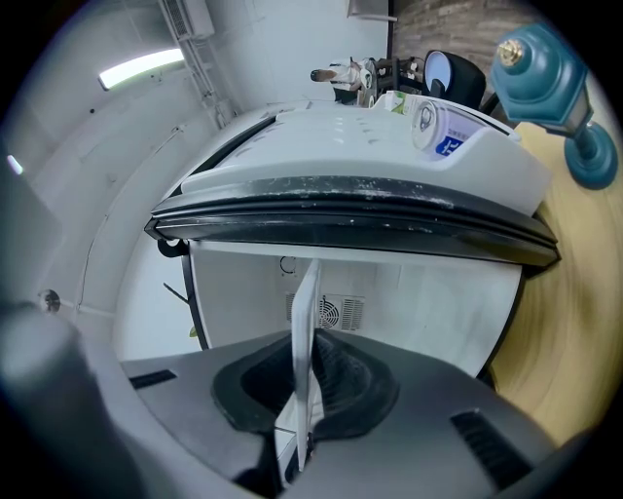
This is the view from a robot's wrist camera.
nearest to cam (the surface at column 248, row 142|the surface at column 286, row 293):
the surface at column 248, row 142
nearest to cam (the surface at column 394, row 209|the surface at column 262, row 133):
the surface at column 394, row 209
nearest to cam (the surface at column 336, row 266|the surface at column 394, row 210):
the surface at column 394, row 210
